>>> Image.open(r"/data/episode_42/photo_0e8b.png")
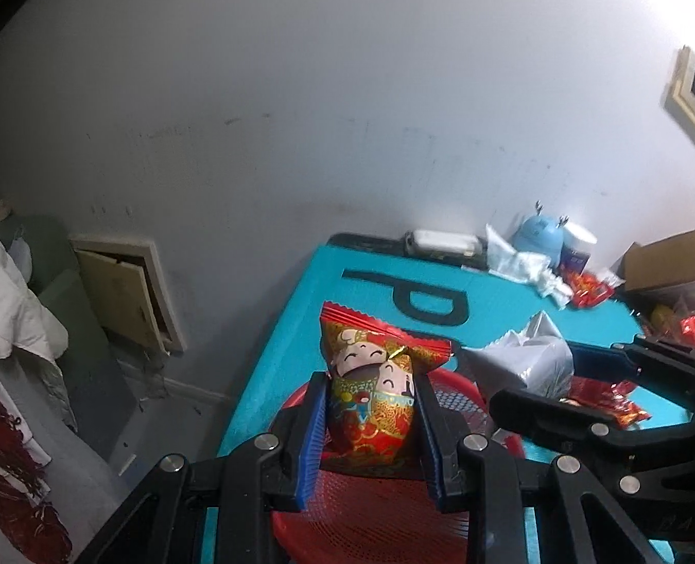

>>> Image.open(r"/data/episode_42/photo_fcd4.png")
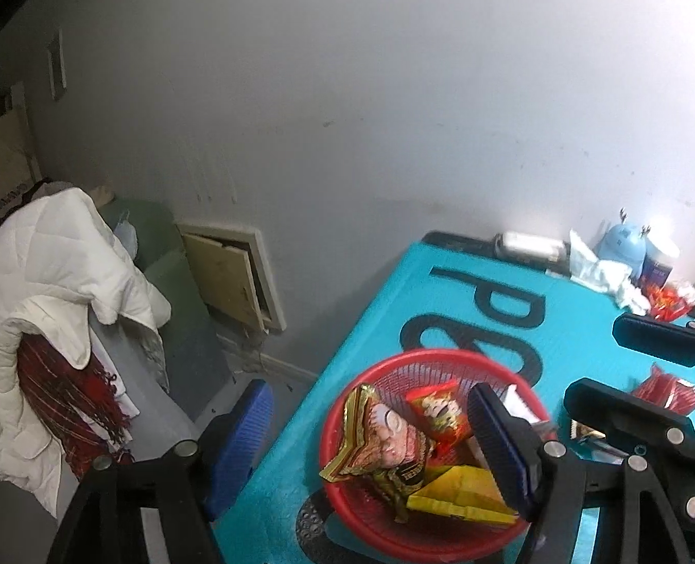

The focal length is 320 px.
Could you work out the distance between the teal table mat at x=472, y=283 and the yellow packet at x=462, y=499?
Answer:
roughly 31.0 cm
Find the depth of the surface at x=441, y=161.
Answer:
50.0 cm, roughly.
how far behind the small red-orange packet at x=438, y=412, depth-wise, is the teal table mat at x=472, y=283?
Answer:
Roughly 18.3 cm farther from the camera.
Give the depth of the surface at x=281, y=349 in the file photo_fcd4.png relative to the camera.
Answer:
Around 110.2 cm.
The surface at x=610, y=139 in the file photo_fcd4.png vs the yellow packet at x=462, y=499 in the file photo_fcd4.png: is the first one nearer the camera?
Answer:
no
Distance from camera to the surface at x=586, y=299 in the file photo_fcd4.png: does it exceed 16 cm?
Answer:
yes
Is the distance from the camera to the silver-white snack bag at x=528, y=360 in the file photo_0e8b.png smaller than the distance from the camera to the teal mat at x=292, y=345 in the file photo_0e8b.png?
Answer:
yes
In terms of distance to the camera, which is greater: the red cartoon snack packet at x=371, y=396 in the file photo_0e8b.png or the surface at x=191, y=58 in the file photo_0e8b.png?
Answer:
The surface at x=191, y=58 in the file photo_0e8b.png is further.
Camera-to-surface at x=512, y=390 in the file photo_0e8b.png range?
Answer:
The depth is 10.6 cm.
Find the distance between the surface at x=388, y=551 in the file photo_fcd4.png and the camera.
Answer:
13.8 cm or so.
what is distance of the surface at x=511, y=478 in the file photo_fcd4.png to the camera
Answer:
6.3 cm.
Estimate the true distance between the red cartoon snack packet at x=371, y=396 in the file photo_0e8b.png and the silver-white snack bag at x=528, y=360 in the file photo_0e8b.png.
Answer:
Around 7.5 cm, point to point.
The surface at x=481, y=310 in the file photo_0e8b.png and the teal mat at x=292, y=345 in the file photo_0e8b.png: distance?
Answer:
That's roughly 24.8 cm.
